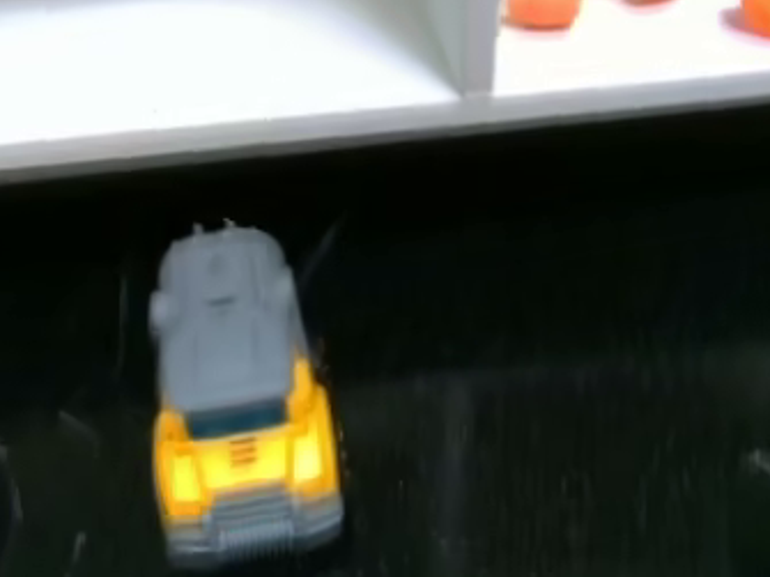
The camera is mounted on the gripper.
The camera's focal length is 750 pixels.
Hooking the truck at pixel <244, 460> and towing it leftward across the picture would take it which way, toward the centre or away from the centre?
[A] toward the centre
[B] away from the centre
[B]
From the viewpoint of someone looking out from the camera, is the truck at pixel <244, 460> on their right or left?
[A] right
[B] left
[B]
